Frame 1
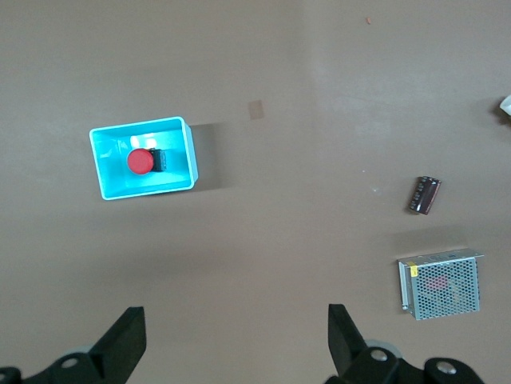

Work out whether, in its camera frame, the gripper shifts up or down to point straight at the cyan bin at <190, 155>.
up
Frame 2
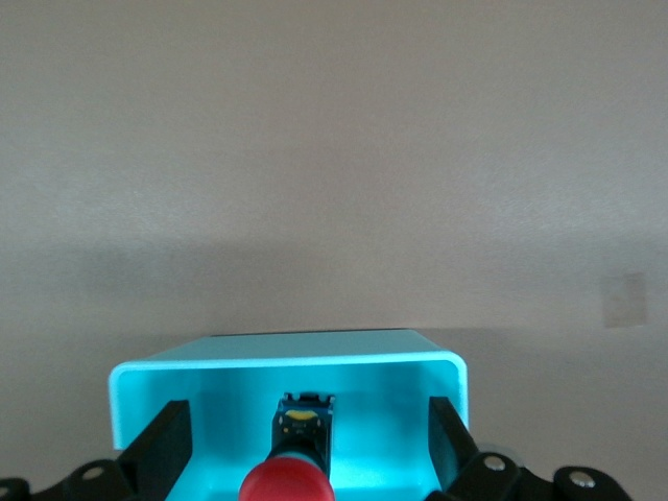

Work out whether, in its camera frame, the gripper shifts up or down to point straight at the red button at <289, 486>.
down
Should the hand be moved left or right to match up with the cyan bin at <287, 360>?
left
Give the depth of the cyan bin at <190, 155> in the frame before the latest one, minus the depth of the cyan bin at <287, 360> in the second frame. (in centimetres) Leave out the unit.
31.2
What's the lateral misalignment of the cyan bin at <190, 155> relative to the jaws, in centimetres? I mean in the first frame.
9.5 to the left
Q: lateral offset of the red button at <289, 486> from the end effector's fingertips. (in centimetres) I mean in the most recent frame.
0.8 to the left
